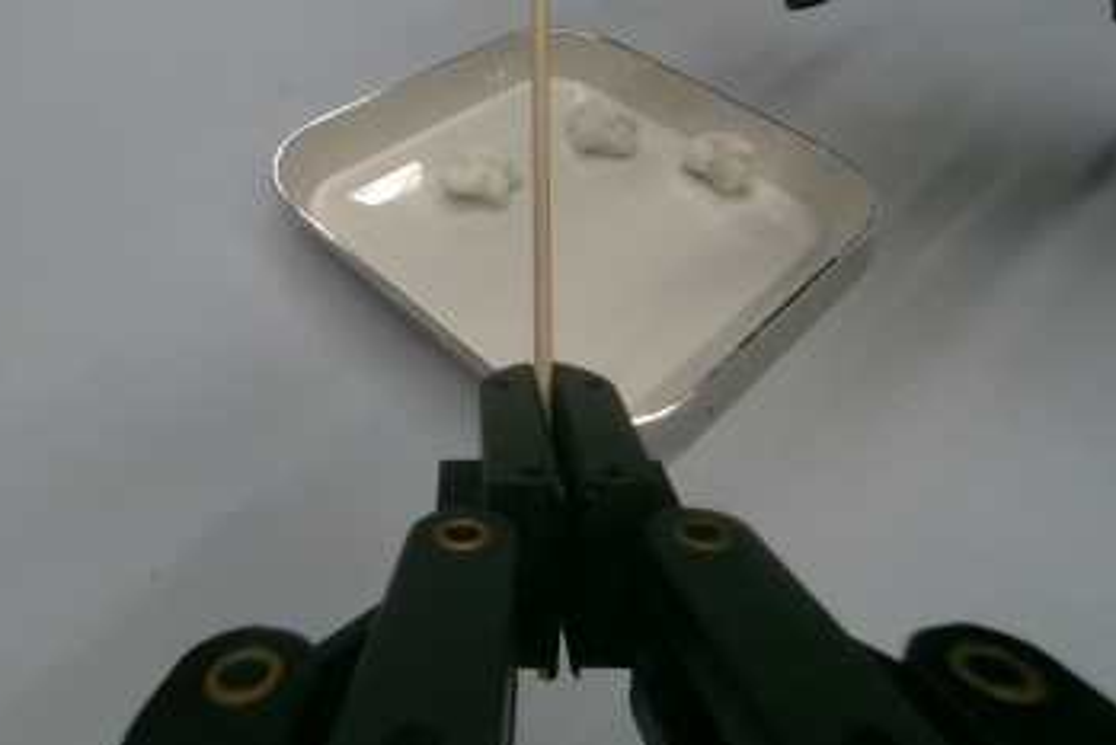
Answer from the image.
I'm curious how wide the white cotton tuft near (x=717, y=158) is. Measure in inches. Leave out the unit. 0.8
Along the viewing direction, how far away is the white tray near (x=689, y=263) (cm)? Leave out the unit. 21.8
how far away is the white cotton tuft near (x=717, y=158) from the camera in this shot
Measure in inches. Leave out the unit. 9.2
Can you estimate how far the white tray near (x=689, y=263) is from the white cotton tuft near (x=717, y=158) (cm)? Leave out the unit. 4.4
